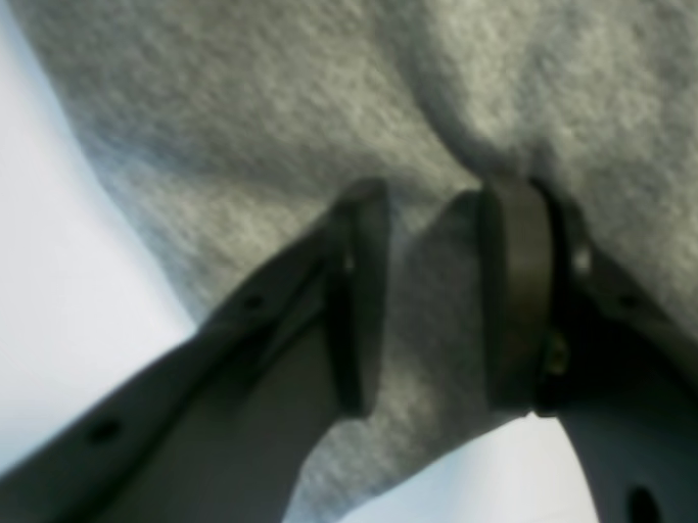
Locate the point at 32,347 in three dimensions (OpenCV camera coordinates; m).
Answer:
(-0.074, 0.020, 0.148)

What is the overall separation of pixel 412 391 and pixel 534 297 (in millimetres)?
45

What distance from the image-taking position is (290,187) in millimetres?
122

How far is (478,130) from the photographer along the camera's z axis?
110mm

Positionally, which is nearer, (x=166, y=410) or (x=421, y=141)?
(x=166, y=410)

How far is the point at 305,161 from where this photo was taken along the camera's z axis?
4.74 inches

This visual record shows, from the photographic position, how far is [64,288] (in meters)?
0.143

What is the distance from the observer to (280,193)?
0.123 meters

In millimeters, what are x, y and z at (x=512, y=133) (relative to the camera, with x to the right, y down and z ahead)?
(34, -26, 109)

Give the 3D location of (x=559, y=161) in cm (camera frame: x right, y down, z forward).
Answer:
(4.3, -2.1, 10.8)

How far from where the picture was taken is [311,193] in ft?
0.399

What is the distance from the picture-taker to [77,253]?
0.140 meters

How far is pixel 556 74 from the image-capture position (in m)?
0.107

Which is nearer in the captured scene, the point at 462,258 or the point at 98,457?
the point at 98,457

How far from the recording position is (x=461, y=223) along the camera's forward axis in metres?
0.116

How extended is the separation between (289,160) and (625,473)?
0.284 ft

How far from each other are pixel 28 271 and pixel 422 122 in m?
0.098

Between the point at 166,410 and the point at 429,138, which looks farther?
the point at 429,138

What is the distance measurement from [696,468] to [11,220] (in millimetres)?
147

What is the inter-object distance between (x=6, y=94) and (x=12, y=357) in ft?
0.201

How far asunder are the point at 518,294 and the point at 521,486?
2.50 inches
